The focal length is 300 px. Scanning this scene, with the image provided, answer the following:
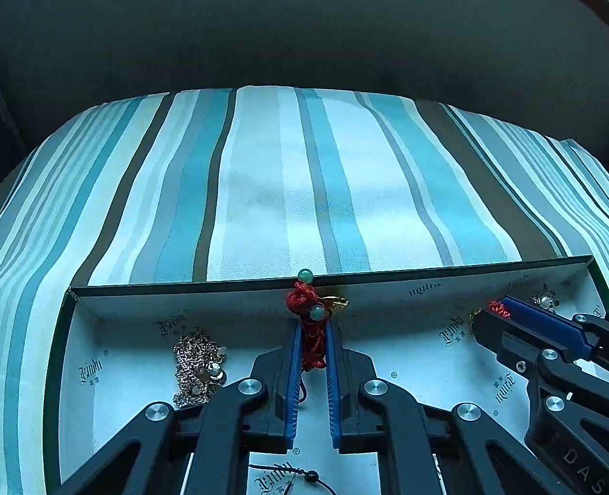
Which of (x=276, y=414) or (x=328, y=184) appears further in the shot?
(x=328, y=184)

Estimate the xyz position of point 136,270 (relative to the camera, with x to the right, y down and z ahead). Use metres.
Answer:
(-0.102, 0.013, 0.160)

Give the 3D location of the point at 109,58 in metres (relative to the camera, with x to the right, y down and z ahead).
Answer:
(-0.388, -0.376, 0.406)

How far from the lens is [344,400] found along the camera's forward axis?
75 millimetres

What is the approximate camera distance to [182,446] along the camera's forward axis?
0.062 m

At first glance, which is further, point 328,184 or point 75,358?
point 328,184

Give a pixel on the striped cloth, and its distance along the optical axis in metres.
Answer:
(314,186), 0.208 metres

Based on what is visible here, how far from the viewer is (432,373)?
0.133 m

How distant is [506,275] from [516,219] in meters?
0.114

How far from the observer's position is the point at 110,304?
12.0 cm

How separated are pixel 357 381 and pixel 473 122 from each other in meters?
0.395

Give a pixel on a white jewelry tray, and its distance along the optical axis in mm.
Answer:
(130, 305), 122 mm

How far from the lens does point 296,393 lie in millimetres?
82

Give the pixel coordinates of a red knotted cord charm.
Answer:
[304, 305]

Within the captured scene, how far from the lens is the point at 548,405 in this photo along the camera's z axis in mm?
58

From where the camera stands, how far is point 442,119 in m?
0.322

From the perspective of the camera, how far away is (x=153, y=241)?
183 mm

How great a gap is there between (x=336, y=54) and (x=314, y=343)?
21.66 inches

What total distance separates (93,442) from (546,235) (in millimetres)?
356

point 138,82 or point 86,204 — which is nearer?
point 86,204
